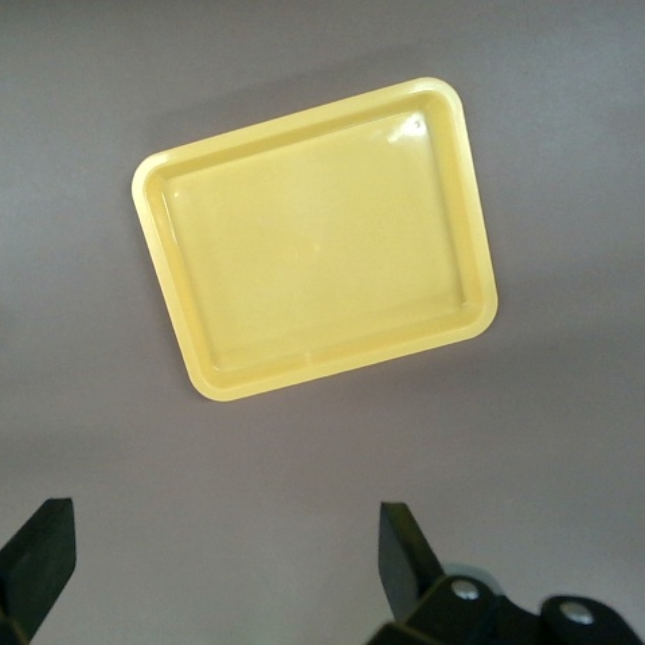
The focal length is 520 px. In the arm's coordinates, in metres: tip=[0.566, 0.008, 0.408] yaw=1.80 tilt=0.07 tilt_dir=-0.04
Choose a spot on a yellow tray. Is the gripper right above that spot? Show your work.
Yellow tray: at (315, 235)
Going straight down, the gripper lands at: (259, 312)
Offset right in the picture ≈ 0.059 m
Offset up in the picture ≈ 0.082 m
Picture right, in the arm's axes = (cos(yaw), sin(yaw)) = (cos(1.80), sin(1.80)) = (-0.227, 0.974)
Picture up, in the arm's axes = (-sin(yaw), cos(yaw)) = (-0.974, -0.227)
Move = offset right · picture right + offset up · picture up = 0.059 · (-0.227, 0.974) + 0.082 · (-0.974, -0.227) = (-0.093, 0.039) m
Goal = tip + move = (0.566, 0.008) + (-0.093, 0.039) = (0.473, 0.047) m
Distance to move = √((-0.093)² + 0.039²) = 0.101 m
Lined up (within 0.02 m)? 0.101 ≥ 0.02, so no
